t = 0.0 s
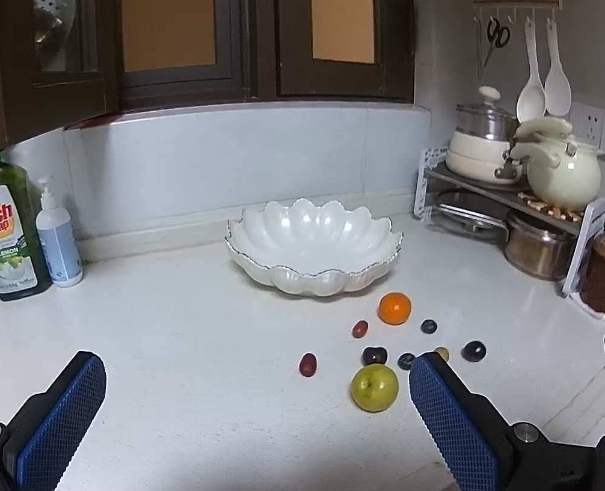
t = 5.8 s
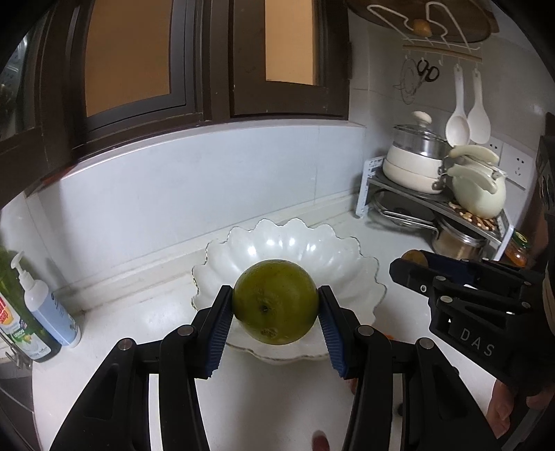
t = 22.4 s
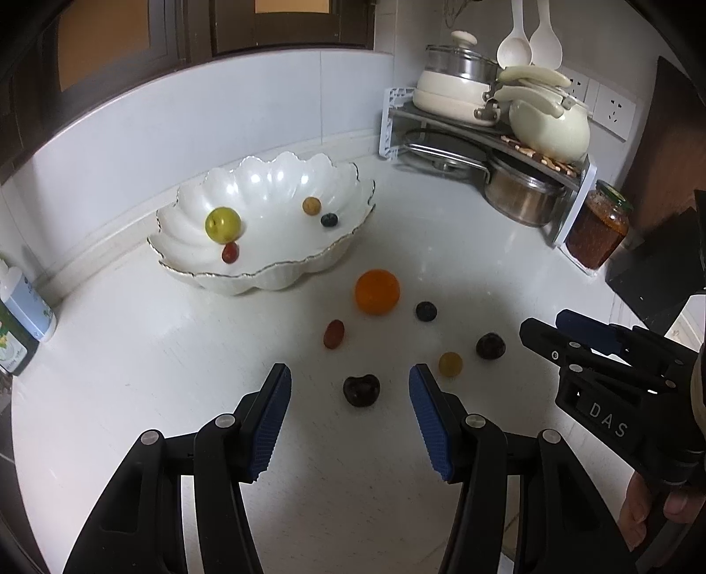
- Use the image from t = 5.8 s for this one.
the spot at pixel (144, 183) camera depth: 28.6 cm
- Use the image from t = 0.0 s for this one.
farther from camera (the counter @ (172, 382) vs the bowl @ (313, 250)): The bowl
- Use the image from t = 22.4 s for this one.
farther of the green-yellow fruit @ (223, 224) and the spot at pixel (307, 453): The green-yellow fruit @ (223, 224)
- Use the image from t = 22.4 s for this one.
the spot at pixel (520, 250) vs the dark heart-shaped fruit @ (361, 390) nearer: The dark heart-shaped fruit @ (361, 390)
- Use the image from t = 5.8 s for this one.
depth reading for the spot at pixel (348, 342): 7.0 cm
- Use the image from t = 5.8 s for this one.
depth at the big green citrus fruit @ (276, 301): 9.7 cm
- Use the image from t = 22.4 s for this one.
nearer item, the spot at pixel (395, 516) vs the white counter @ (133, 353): The spot at pixel (395, 516)
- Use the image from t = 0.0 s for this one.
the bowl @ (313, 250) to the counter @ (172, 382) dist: 36.6 cm
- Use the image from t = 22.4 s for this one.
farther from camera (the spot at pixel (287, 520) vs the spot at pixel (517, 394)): The spot at pixel (517, 394)
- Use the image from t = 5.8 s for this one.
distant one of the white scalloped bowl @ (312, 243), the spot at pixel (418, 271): The white scalloped bowl @ (312, 243)
